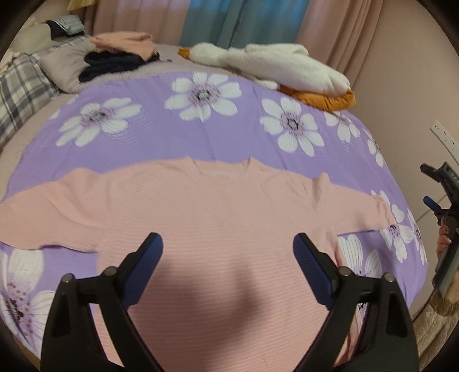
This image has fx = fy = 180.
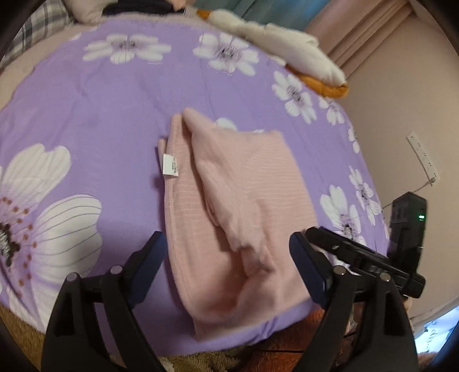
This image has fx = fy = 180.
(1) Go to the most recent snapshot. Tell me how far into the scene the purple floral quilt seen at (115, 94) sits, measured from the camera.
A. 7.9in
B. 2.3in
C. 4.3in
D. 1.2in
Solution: A. 7.9in
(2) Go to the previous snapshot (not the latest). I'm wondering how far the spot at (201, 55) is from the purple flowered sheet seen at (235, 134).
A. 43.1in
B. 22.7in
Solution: B. 22.7in
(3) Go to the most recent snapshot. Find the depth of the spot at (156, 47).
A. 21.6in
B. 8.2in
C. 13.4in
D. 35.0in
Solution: C. 13.4in
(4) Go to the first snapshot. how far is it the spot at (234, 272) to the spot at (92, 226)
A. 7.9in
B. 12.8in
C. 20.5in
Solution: A. 7.9in
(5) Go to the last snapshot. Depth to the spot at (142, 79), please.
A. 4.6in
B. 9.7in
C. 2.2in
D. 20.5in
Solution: B. 9.7in
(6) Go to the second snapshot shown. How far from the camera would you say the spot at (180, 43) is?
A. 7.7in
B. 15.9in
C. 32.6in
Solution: B. 15.9in
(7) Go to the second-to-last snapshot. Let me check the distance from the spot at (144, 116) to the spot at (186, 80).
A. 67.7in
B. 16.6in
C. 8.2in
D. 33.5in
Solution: C. 8.2in
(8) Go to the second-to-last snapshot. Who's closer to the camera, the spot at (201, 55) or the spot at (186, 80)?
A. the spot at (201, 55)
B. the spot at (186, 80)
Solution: B. the spot at (186, 80)
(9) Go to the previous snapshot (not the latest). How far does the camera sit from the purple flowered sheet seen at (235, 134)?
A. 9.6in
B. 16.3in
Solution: B. 16.3in
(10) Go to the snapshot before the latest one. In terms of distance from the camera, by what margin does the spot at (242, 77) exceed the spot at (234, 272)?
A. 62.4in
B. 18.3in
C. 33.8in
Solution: B. 18.3in
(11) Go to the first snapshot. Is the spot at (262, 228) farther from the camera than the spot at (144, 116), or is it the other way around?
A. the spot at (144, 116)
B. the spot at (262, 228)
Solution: A. the spot at (144, 116)
